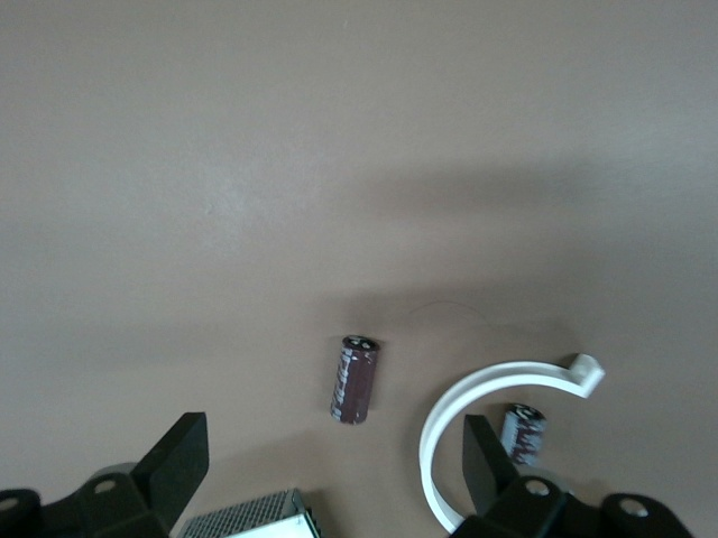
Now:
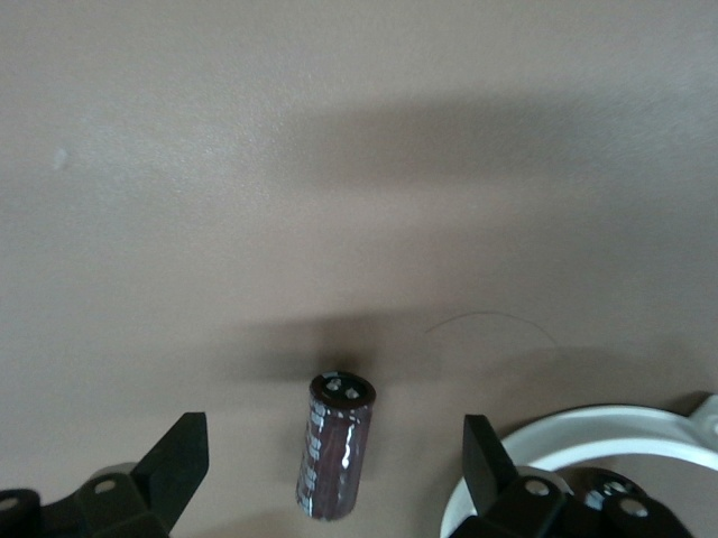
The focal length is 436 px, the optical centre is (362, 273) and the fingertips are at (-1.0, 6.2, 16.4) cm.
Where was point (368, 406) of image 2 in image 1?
[376, 352]
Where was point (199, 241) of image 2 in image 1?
[283, 254]
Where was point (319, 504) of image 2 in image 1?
[345, 413]
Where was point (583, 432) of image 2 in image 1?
[502, 373]
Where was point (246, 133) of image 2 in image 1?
[318, 192]
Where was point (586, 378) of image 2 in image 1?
[505, 343]
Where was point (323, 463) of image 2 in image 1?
[348, 386]
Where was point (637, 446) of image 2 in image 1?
[532, 380]
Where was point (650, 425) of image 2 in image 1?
[542, 371]
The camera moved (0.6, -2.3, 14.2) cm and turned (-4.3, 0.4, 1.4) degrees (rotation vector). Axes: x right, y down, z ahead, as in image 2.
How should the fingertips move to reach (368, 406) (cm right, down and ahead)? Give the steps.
Same point in image 1: (376, 352)
Lens distortion: small
Corrected for the turn = (376, 352) rotated by (4.3, -0.4, -1.4) degrees = (374, 318)
Shift in y = 318 − 406 = -88 px
Pixels from centre = 318 − 273 = 45 px
Depth = (focal length × move down − pixels from centre × move ahead) / shift = (436 × (-2.3) − 45 × 14.2) / (-88) = (-1002.8 − 639) / (-88) = -1641.8 / (-88) = 18.7 cm
Right of the camera = (x − centre x) × depth / focal length = (368 − 362) × 18.7 / 436 = 0.3 cm
Down from the camera = (y − centre y) × depth / focal length = (406 − 273) × 18.7 / 436 = 5.7 cm
Offset = (right, down, depth) − fingertips = (0.3, 5.7, 18.7) − (-1.0, 6.2, 16.4) = (1.3, -0.5, 2.3) cm
Would closing now pinch that exact spot? no
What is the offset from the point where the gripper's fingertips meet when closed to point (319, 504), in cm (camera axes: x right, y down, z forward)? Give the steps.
Same point in image 1: (345, 413)
Lens distortion: small
Corrected for the turn = (345, 413) rotated by (4.3, -0.4, -1.4) degrees = (345, 378)
Shift in y = 378 − 504 = -126 px
Pixels from centre = 378 − 273 = 105 px
Depth = (focal length × move down − pixels from centre × move ahead) / shift = (436 × (-2.3) − 105 × 14.2) / (-126) = (-1002.8 − 1491) / (-126) = -2493.8 / (-126) = 19.8 cm
Right of the camera = (x − centre x) × depth / focal length = (319 − 362) × 19.8 / 436 = -2.0 cm
Down from the camera = (y − centre y) × depth / focal length = (504 − 273) × 19.8 / 436 = 10.5 cm
Offset = (right, down, depth) − fingertips = (-2.0, 10.5, 19.8) − (-1.0, 6.2, 16.4) = (-1.0, 4.3, 3.4) cm
Would closing now pinch that exact spot? no
